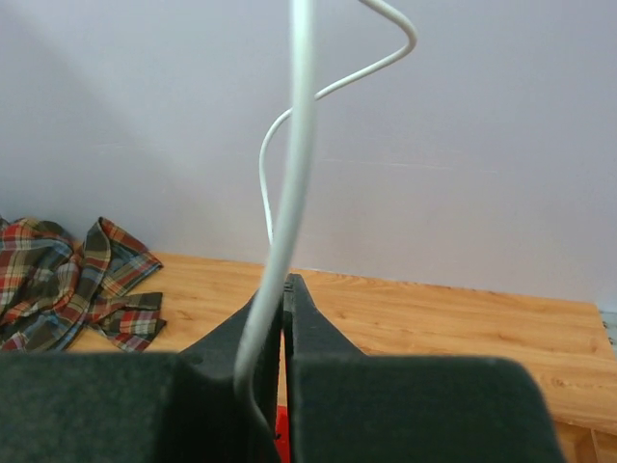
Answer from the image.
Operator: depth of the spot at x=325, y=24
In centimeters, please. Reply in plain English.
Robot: The distance between the lens and the spot at x=325, y=24 is 46.6 cm.
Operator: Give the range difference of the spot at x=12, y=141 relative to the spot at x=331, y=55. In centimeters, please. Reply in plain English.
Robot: The depth of the spot at x=12, y=141 exceeds that of the spot at x=331, y=55 by 20.0 cm.
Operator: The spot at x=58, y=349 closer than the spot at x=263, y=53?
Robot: no
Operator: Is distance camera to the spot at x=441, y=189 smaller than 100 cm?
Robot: yes
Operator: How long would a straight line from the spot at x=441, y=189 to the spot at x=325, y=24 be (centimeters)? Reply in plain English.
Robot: The spot at x=441, y=189 and the spot at x=325, y=24 sit about 26.7 cm from each other.
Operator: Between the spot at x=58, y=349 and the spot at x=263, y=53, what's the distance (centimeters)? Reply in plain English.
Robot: From the spot at x=58, y=349 to the spot at x=263, y=53 it is 53.6 cm.
